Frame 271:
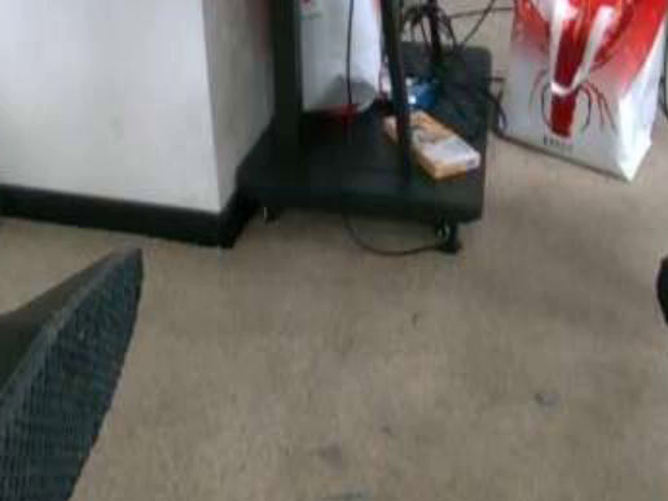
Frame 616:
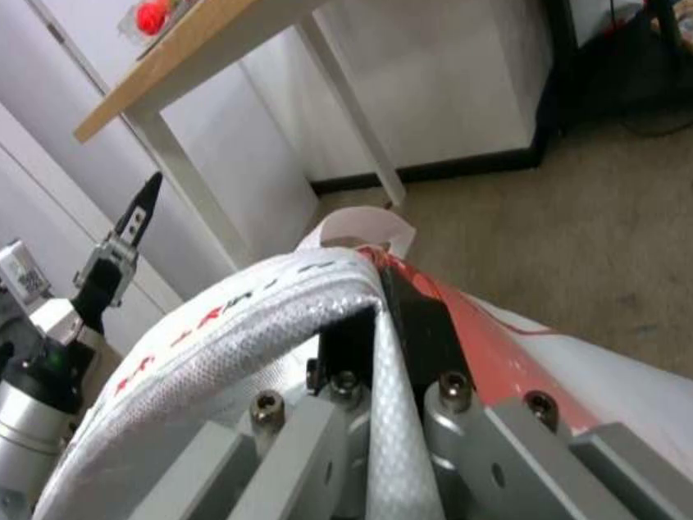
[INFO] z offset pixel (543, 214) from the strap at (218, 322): 87 centimeters
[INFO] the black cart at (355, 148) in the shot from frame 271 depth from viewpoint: 115 centimeters
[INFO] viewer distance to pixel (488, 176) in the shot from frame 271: 124 centimeters
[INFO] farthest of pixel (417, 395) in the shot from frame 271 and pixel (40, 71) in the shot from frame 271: pixel (40, 71) in the shot from frame 271
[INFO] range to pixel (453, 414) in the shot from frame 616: 9 centimeters
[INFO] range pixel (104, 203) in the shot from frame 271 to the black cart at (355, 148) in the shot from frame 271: 45 centimeters
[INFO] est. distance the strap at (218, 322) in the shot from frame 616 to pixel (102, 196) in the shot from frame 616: 130 centimeters
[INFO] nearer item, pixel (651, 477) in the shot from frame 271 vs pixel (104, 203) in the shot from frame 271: pixel (651, 477) in the shot from frame 271
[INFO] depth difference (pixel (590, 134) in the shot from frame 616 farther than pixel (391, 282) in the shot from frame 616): 90 centimeters
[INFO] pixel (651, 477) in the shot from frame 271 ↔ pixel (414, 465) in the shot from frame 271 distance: 27 centimeters
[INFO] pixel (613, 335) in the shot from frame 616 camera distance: 74 centimeters
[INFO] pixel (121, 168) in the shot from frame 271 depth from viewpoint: 106 centimeters
